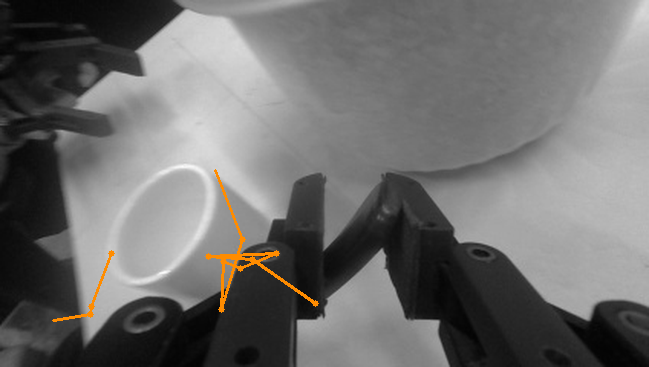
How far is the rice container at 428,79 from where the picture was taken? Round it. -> 4 inches
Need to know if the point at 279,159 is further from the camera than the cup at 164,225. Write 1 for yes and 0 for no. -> 1
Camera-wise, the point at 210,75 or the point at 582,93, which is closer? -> the point at 582,93
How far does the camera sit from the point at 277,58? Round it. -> 5 inches
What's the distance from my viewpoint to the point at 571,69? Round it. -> 5 inches
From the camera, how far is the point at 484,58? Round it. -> 4 inches
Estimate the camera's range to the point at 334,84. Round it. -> 5 inches
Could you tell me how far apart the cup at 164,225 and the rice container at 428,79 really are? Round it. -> 6 inches
